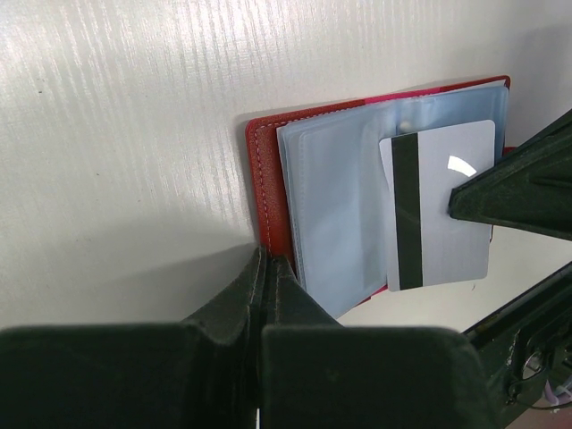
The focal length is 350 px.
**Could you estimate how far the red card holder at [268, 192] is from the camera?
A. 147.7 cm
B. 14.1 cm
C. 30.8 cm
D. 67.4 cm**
B. 14.1 cm

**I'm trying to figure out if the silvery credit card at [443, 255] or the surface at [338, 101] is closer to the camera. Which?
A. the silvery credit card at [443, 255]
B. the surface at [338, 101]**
B. the surface at [338, 101]

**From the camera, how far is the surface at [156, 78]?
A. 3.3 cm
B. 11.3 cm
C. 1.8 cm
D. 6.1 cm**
B. 11.3 cm

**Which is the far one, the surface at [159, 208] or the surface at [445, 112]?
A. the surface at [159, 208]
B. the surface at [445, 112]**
B. the surface at [445, 112]

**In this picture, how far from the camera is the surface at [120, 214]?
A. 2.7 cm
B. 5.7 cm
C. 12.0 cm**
C. 12.0 cm

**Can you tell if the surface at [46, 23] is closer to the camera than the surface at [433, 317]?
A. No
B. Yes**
B. Yes

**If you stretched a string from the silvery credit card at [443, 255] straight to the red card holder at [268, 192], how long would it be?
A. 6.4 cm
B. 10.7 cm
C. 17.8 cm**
B. 10.7 cm

